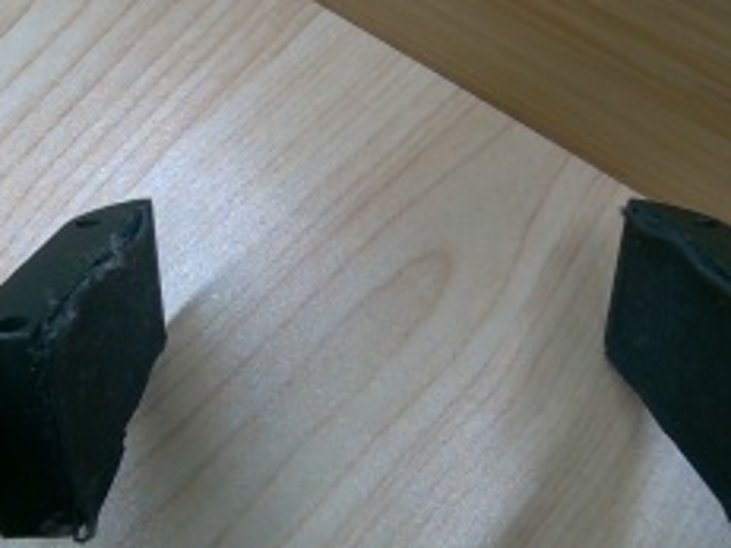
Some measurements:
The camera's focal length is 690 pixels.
### Estimate the distance between the camera and the point at (337, 372).
[A] 21.1 centimeters
[B] 10.2 centimeters
[C] 4.9 centimeters
B

### What depth would a depth sensor at the camera report for the point at (659, 125)?
[A] 10.3 centimeters
[B] 18.1 centimeters
A

### If you measured straight from the point at (124, 220) to the point at (659, 125) with a ruler, what would you get?
[A] 16.4 centimeters
[B] 7.7 centimeters
B

### please estimate depth for the point at (662, 33)
[A] 9.1 centimeters
[B] 15.3 centimeters
[C] 42.8 centimeters
[D] 25.6 centimeters
A

### Estimate depth: the point at (159, 543).
[A] 9.2 centimeters
[B] 13.9 centimeters
A

